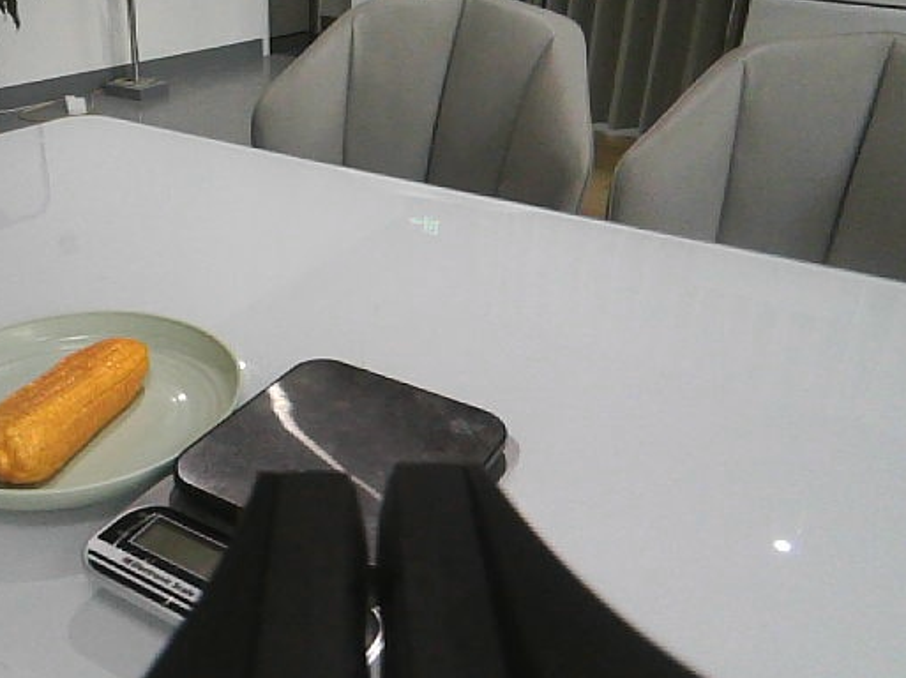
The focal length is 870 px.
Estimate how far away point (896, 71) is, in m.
1.006
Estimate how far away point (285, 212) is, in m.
0.878
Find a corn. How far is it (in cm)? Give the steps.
Position in the image: (36, 429)
Endpoints: (40, 377), (88, 440)
Size in the image = √((88 − 40)² + (440 − 377)²) = 79 px
Real size ≈ 4.4 cm
Distance from the camera = focal length × real size ÷ size in the image = 870 × 4.4 ÷ 79 = 48.5 cm
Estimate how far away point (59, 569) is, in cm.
42.1
